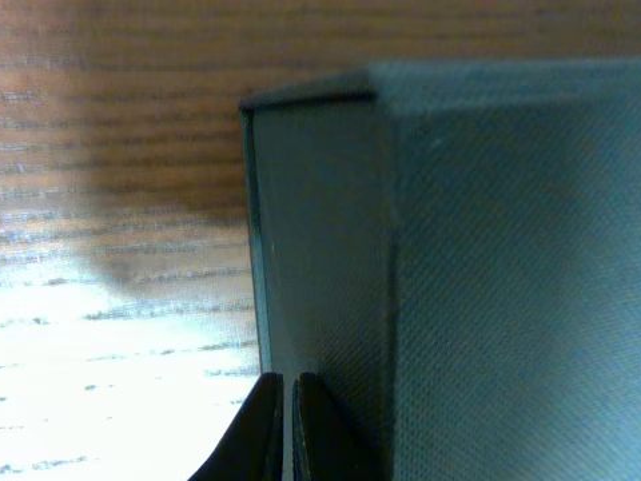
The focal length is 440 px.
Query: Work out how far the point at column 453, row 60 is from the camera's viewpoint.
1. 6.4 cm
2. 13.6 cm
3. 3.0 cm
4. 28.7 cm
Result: 2.
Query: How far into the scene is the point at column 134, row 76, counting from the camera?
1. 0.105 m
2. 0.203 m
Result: 1.
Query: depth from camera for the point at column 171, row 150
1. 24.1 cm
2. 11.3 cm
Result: 2.
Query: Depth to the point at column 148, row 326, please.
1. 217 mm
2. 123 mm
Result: 2.
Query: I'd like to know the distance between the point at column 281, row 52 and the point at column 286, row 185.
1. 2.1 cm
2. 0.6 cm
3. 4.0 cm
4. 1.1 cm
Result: 3.
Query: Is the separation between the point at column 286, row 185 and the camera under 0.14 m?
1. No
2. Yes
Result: 2.
